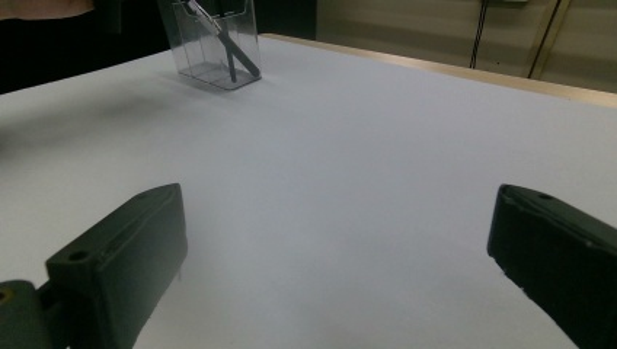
more remote of the spot at pixel (435,320) and the holder at (214,44): holder at (214,44)
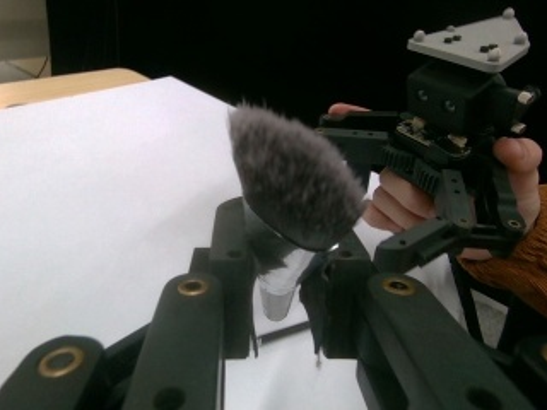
more remote of the spot at pixel (101,135) and the big grey-bristled brush at (291,181): spot at pixel (101,135)
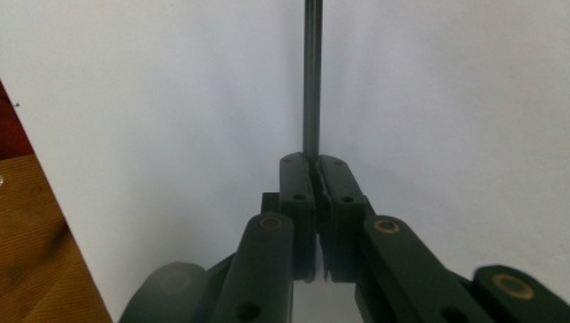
more remote of the spot at pixel (467,72) and the thin dark makeup brush at (312,74): spot at pixel (467,72)
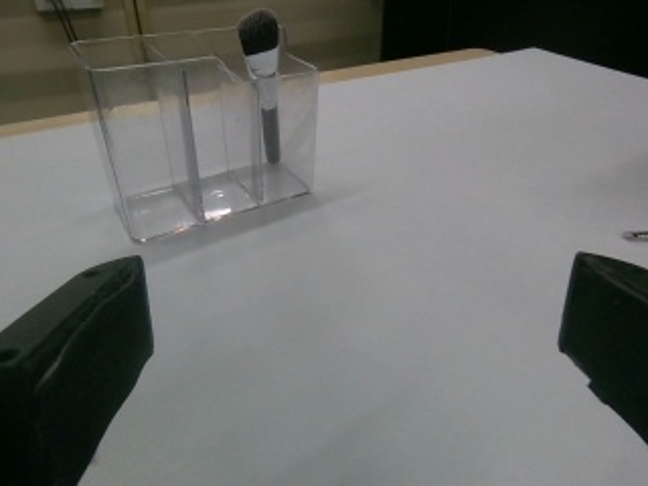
more remote of the makeup brush at (264,69) and the spot at pixel (416,231): spot at pixel (416,231)
